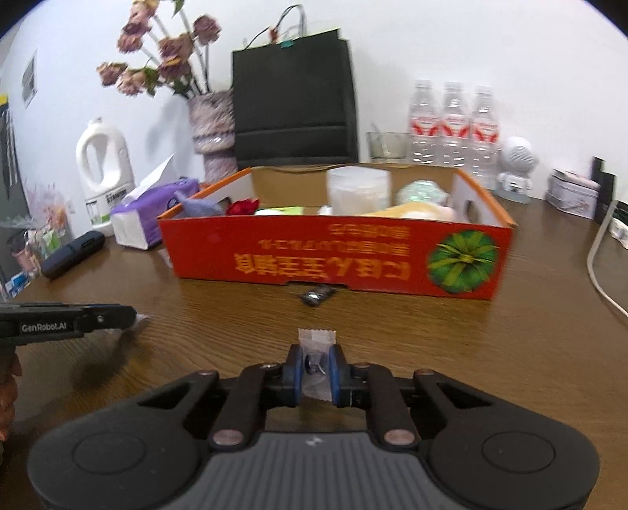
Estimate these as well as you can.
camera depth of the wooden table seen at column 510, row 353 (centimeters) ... 17.3
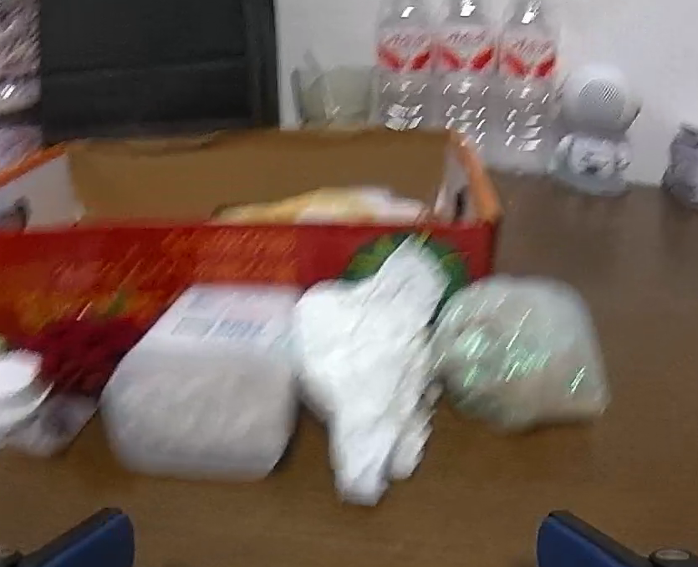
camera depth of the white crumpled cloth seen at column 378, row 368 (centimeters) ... 22.3
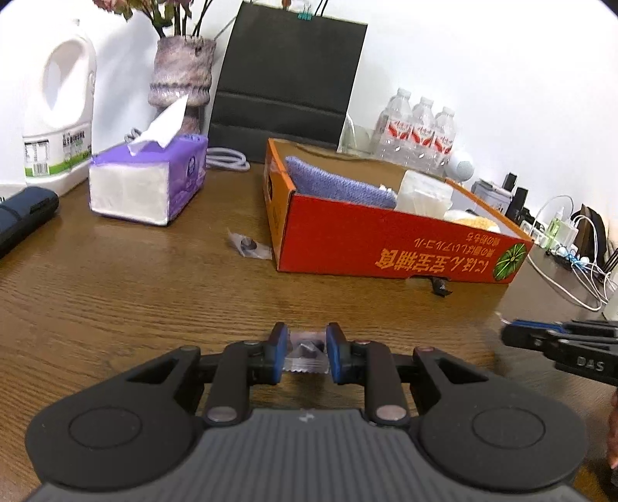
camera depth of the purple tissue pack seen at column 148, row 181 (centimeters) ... 23.4
